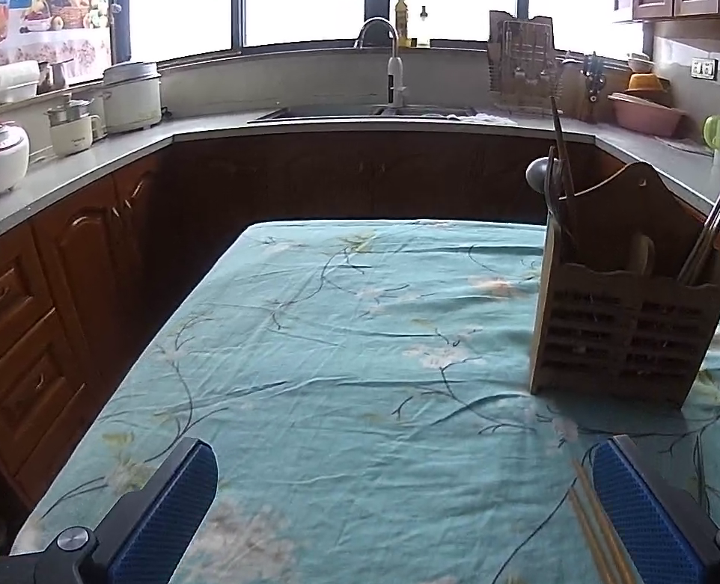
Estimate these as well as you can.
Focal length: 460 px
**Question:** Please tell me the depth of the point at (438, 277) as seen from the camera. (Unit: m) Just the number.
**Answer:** 0.530

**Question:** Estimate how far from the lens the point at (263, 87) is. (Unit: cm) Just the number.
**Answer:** 190.8

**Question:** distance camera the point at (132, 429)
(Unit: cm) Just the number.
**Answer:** 33.3

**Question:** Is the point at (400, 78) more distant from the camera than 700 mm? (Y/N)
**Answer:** Y.

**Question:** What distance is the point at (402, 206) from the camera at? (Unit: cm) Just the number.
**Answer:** 149.6

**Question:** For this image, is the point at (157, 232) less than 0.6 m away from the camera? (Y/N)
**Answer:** N.

